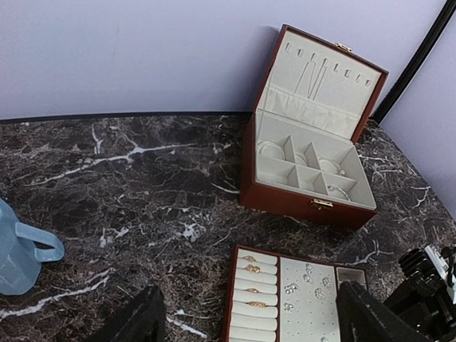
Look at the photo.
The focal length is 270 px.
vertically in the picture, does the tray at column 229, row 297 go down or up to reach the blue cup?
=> up
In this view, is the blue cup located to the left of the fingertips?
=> yes
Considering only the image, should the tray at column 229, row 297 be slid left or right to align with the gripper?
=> right
